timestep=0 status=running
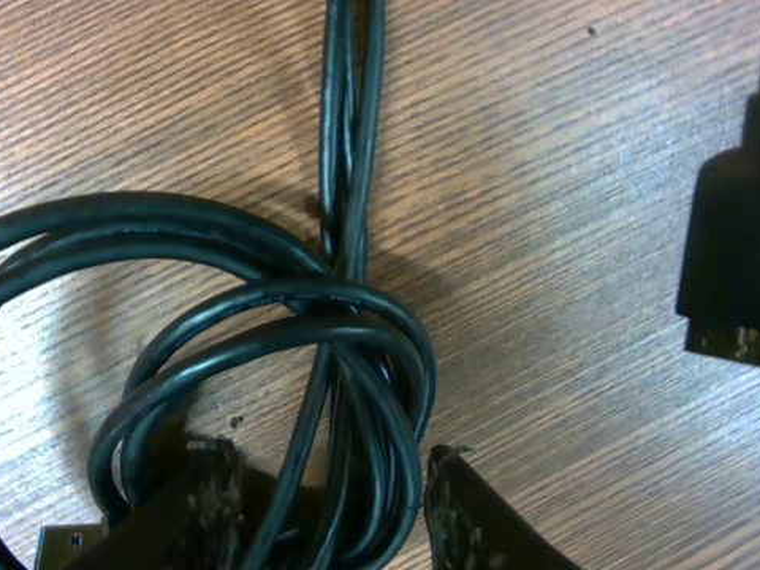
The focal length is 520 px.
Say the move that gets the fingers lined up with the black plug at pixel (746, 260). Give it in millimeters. Right by 49 mm, up by 49 mm
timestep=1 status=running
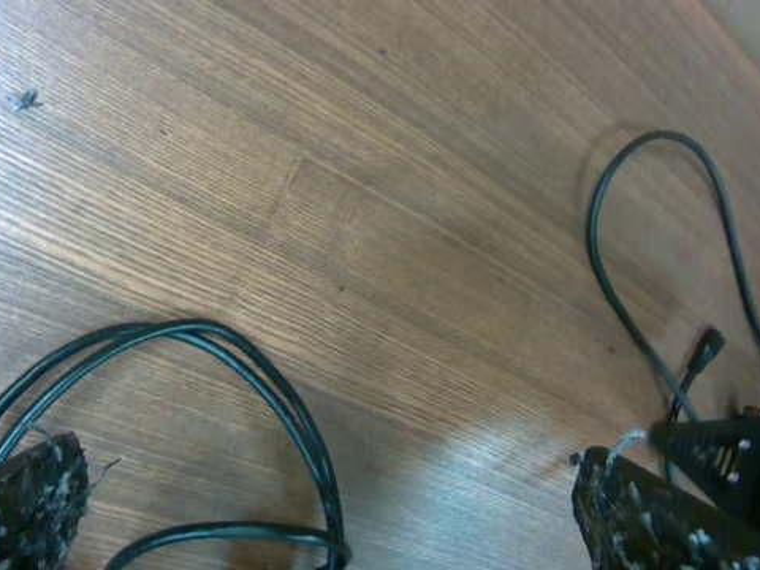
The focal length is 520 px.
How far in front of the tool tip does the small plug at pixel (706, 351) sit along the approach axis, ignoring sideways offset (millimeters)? 261 mm
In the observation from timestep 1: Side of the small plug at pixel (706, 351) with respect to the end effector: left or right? Right
